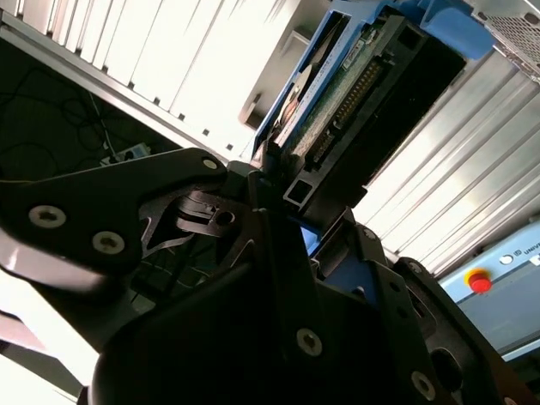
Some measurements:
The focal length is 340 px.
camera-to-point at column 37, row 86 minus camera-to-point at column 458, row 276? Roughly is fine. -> Roughly 81 centimetres
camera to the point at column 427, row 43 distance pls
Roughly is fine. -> Roughly 10 centimetres
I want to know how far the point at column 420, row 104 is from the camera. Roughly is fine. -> Roughly 11 centimetres
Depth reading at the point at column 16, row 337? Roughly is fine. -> Roughly 8 centimetres
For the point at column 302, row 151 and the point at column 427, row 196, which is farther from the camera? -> The point at column 427, row 196
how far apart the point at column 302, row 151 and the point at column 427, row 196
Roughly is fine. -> Roughly 44 centimetres
